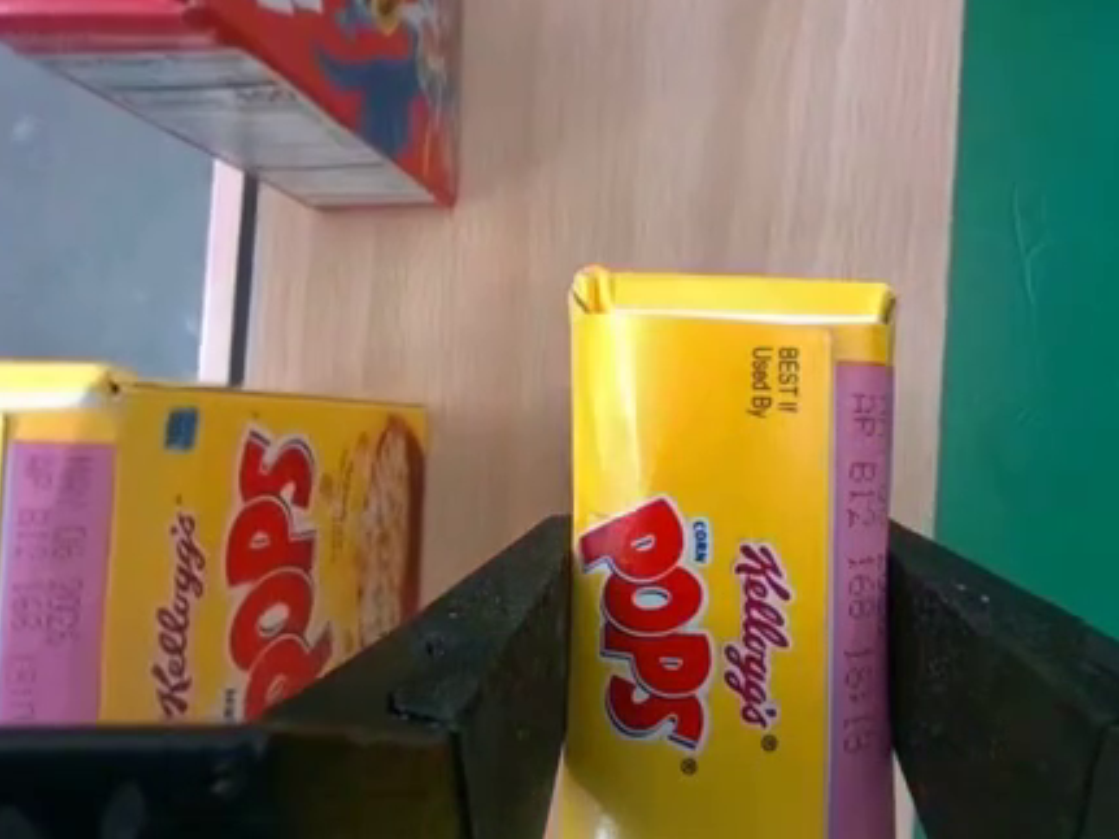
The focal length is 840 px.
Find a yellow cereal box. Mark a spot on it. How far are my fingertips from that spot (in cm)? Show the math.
Where the fingertips would meet: at (721, 552), depth ≈ 11.0 cm
Yellow cereal box: at (730, 367), depth ≈ 8.6 cm
Forward = object depth − fingertip depth = 8.6 − 11.0 = -2.4 cm
Right of the fingertips ≈ -0.1 cm
Down from the fingertips ≈ -2.3 cm
Straight-line distance = √(forward² + right² + down²) = √((-2.4)² + (-0.1)² + (-2.3)²) = 3.3 cm
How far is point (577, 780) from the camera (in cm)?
8.8
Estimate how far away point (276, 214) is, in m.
0.238
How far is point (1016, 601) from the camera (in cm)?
7.9
